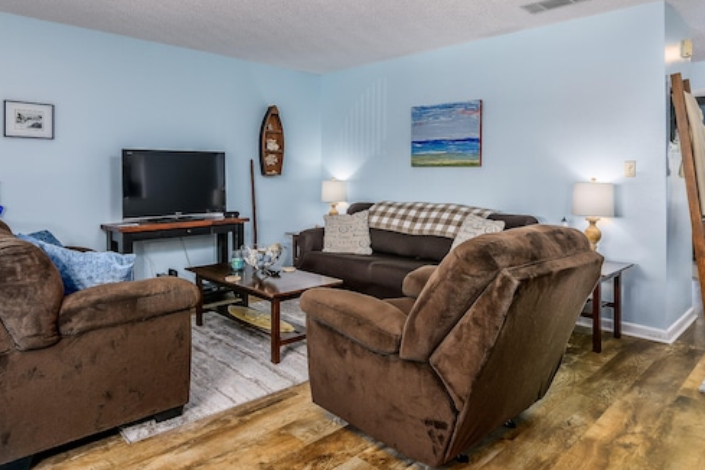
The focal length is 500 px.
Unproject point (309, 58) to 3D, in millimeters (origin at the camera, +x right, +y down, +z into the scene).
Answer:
(-439, -1817, 5135)

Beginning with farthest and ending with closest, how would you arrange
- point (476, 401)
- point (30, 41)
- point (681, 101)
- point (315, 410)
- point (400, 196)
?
point (400, 196)
point (30, 41)
point (681, 101)
point (315, 410)
point (476, 401)

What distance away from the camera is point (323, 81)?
5986 mm

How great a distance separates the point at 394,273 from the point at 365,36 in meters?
2.06

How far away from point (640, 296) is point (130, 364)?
3.33m

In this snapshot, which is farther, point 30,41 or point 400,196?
point 400,196

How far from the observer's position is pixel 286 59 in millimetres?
5218

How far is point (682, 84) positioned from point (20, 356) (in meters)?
4.12

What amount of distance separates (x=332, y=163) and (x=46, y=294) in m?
4.20

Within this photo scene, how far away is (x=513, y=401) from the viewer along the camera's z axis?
83.3 inches

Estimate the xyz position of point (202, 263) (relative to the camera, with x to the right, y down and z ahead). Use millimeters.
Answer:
(-1483, 272, 5167)

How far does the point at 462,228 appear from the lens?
4130 millimetres

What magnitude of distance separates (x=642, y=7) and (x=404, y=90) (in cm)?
231

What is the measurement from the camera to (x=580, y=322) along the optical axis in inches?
152

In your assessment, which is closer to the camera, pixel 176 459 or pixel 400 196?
pixel 176 459

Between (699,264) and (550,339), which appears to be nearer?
(550,339)

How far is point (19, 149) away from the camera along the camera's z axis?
13.3 ft

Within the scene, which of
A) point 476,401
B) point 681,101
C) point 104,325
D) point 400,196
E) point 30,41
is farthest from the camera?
point 400,196

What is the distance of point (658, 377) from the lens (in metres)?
2.87

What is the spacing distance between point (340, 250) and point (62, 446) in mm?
2799

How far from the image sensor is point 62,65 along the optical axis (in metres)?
4.20

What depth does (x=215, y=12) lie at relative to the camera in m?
3.71

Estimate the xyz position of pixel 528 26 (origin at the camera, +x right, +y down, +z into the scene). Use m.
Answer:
(1.42, -1.69, 3.92)
